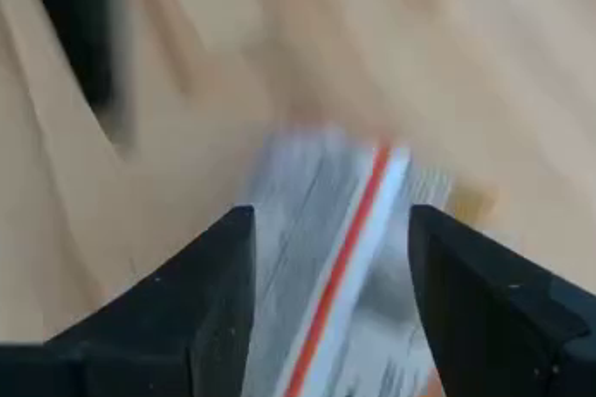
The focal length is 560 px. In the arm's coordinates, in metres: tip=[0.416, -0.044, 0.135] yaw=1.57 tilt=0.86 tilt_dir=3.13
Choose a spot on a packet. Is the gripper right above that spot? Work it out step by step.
Packet: pixel (325, 267)
Going straight down, the gripper lands at: (309, 327)
Gap right in the picture ~ 0.007 m
Gap up in the picture ~ 0.022 m
Picture right, in the arm's axes = (cos(yaw), sin(yaw)) = (cos(1.57), sin(1.57)) = (0.001, 1.000)
Picture up, in the arm's axes = (-sin(yaw), cos(yaw)) = (-1.000, 0.001)
Move = gap right * picture right + gap up * picture up = 0.007 * (0.001, 1.000) + 0.022 * (-1.000, 0.001) = (-0.022, 0.007) m
New position = tip + move = (0.416, -0.044) + (-0.022, 0.007) = (0.394, -0.037) m
Length of the move = sqrt((-0.022)**2 + 0.007**2) = 0.023 m
Lined up (within 0.02 m)? 0.023 >= 0.02, so no
